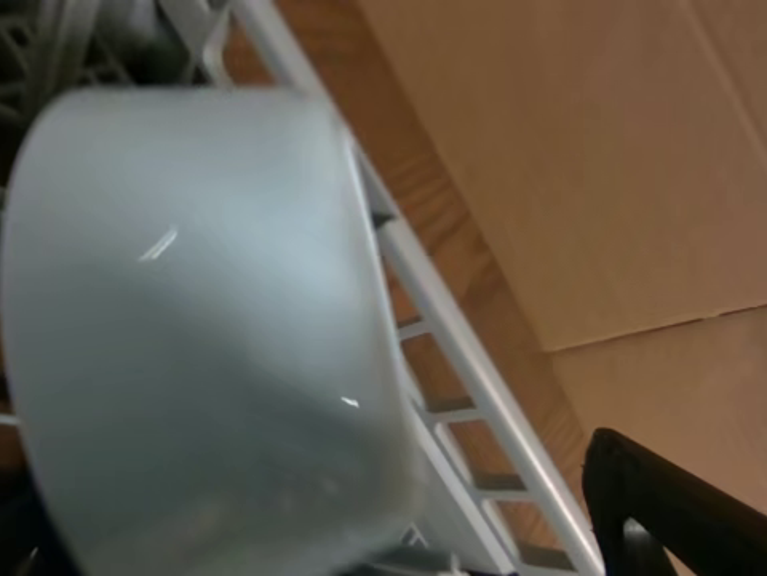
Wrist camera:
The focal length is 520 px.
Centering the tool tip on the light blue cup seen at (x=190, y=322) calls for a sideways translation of 2.1 centimetres to the left.
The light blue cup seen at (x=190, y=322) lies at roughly 7.2 centimetres from the camera.
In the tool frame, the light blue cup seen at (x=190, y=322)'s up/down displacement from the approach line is 3.6 centimetres up.
